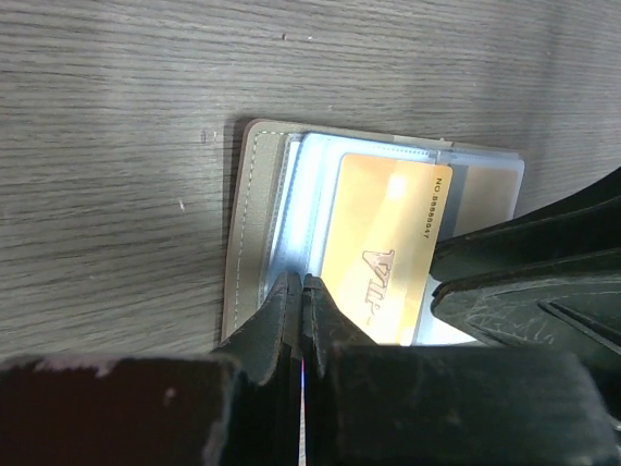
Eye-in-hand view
is pixel (160, 220) behind pixel (369, 354) depth-wise
[a] Yes
[b] No

a

Which is at a greater distance from the camera, pixel (136, 436) or pixel (546, 171)?
[a] pixel (136, 436)
[b] pixel (546, 171)

b

Q: distance between pixel (136, 436) and pixel (369, 354)?

18 mm

How far away from the viewer does pixel (306, 189) sit?
[a] 289 mm
[b] 141 mm

b

Give the depth of pixel (300, 189) relative to the camera.
[a] 288 mm
[b] 69 mm
[c] 141 mm

c

